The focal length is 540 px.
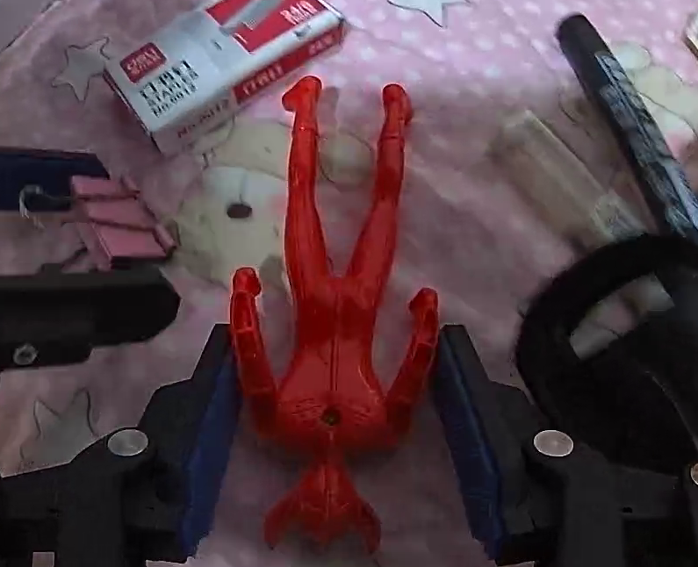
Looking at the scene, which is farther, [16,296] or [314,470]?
[314,470]

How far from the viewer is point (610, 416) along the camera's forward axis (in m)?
0.09

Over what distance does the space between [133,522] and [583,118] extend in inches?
6.25

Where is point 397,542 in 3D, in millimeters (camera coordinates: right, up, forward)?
(11, -60, 113)

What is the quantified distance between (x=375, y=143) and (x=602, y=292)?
0.08 metres

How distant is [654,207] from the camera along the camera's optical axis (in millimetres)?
126

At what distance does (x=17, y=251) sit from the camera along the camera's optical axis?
143mm

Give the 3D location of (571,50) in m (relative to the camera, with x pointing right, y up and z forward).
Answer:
(0.074, 0.074, 0.155)

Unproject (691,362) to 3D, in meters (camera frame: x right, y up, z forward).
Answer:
(0.065, -0.017, 0.088)

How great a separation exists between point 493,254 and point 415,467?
0.06 metres

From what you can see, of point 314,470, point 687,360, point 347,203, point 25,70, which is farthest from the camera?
point 25,70

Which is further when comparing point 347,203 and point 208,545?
point 347,203

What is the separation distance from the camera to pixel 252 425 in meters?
0.12

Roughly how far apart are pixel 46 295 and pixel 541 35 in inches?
6.69

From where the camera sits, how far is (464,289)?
0.13m

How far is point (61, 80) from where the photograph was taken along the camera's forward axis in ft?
0.55

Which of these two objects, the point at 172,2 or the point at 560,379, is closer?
the point at 560,379

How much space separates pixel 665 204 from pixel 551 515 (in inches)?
3.58

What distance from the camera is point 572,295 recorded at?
105 millimetres

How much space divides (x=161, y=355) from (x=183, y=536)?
0.223 ft

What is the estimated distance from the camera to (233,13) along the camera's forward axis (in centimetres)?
15.3

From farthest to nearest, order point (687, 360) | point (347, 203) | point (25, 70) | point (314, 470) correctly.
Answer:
1. point (25, 70)
2. point (347, 203)
3. point (314, 470)
4. point (687, 360)

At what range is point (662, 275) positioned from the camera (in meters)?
0.10
